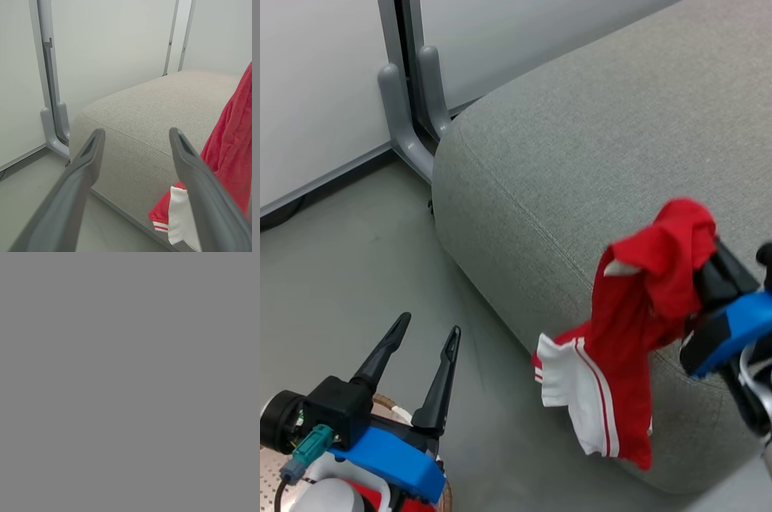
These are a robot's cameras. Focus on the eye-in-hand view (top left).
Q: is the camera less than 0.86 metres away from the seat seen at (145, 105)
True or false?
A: true
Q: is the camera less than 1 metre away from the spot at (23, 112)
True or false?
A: true
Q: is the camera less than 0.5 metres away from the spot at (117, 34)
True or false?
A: false
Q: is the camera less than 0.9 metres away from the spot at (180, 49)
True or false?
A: false
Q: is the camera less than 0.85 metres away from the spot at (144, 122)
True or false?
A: true
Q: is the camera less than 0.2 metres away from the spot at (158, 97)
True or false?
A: false
